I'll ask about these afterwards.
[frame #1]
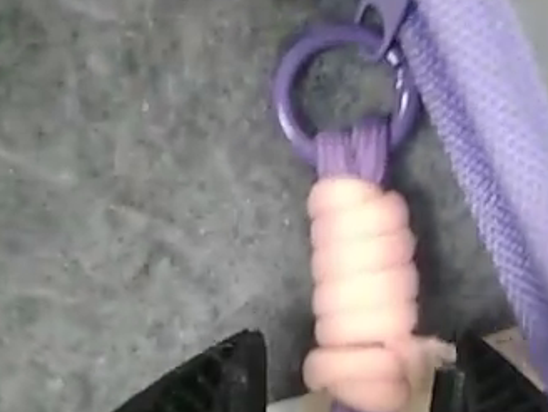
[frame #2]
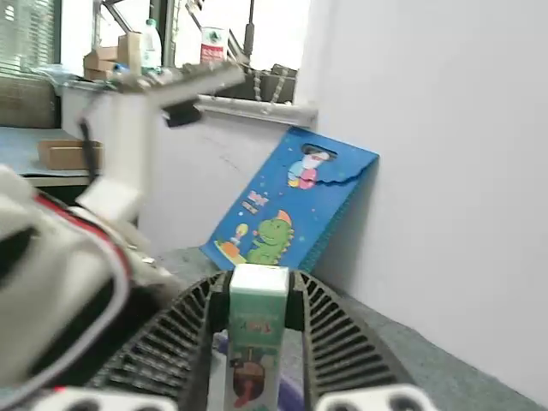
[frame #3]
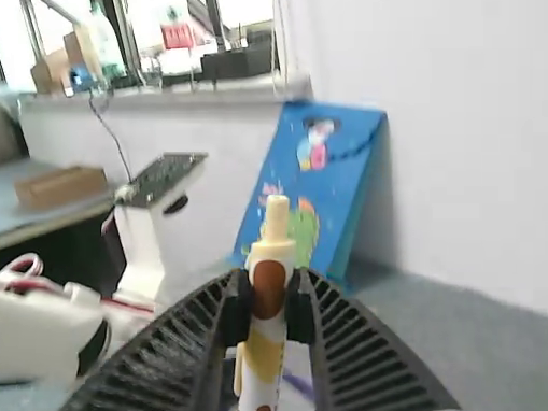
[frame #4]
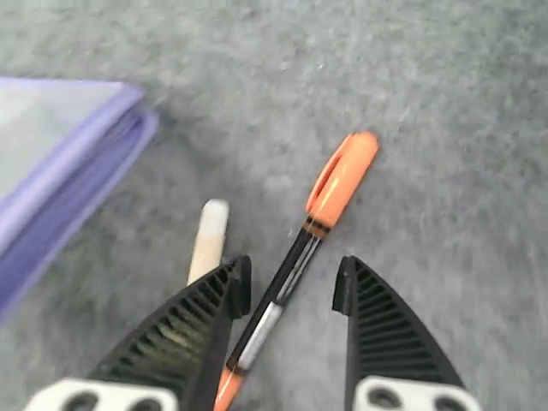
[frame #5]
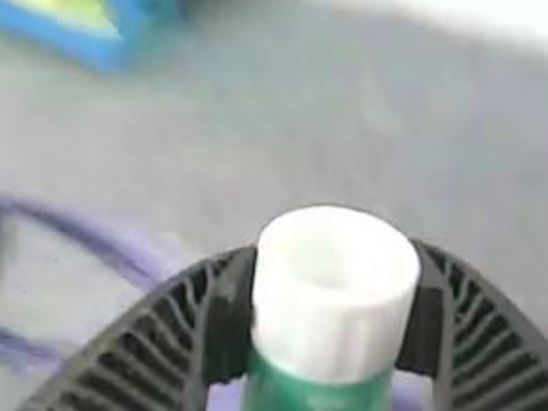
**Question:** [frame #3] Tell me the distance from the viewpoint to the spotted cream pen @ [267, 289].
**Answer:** 127 mm

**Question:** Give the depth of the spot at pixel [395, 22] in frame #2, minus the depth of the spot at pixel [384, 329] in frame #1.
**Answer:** 397 mm

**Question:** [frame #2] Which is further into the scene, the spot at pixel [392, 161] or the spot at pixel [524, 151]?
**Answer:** The spot at pixel [392, 161]

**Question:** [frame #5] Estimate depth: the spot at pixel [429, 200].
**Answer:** 474 mm

